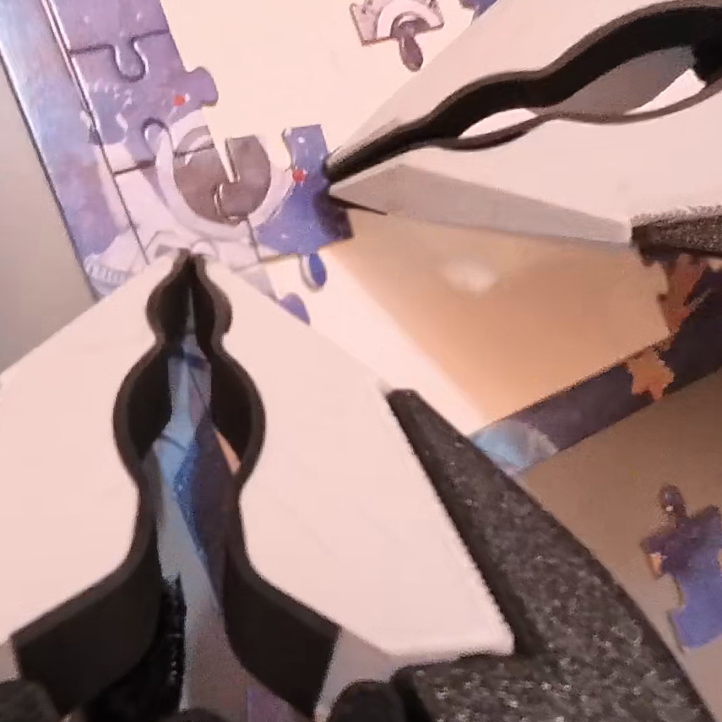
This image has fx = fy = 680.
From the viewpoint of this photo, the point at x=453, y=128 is 15.3 centimeters away.
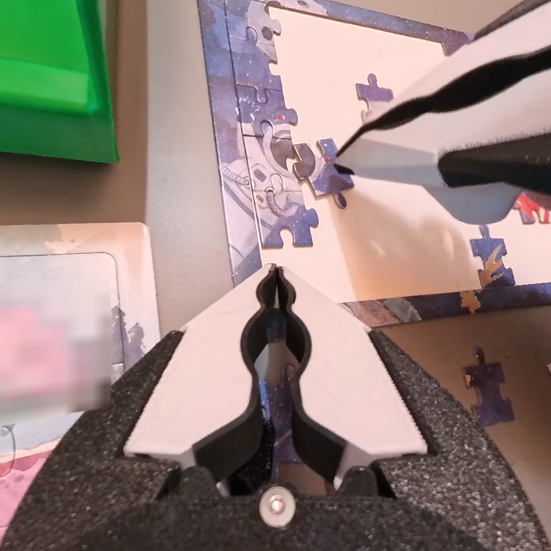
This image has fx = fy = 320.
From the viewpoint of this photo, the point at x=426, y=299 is 17.6 centimeters away.
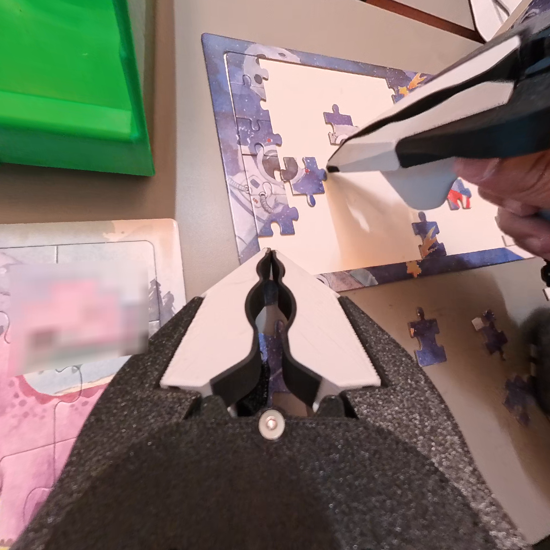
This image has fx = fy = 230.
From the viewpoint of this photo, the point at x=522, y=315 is 20.9 centimeters away.
